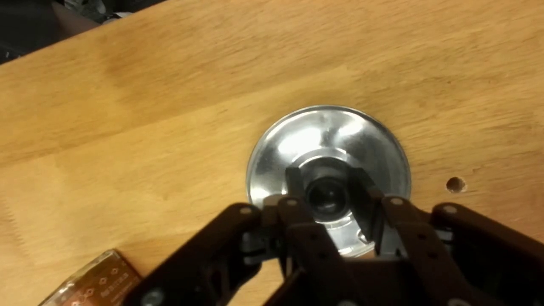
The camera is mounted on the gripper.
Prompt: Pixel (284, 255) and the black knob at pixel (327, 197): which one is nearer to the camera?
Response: pixel (284, 255)

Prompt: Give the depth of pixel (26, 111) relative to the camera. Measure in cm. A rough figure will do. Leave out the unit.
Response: 22

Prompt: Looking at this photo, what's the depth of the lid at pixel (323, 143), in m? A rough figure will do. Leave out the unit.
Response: 0.18

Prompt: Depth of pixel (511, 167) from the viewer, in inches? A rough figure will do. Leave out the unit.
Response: 7

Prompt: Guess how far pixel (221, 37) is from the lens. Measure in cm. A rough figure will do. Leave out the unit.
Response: 19

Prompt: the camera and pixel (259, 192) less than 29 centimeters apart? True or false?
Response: True

